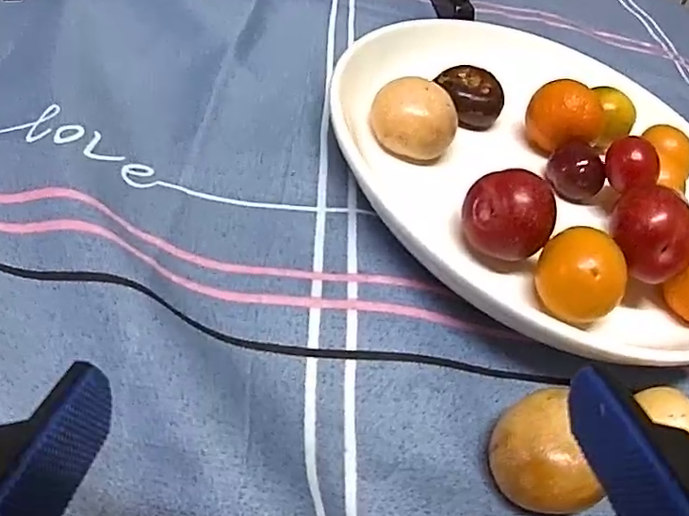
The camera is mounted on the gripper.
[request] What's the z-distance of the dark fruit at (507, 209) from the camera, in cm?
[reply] 22.0 centimetres
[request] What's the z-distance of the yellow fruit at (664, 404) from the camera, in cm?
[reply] 17.0 centimetres
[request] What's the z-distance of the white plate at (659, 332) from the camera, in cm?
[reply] 22.7 centimetres
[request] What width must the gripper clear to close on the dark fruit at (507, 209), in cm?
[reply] 3.8 centimetres
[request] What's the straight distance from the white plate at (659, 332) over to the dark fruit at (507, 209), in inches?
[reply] 3.8 inches
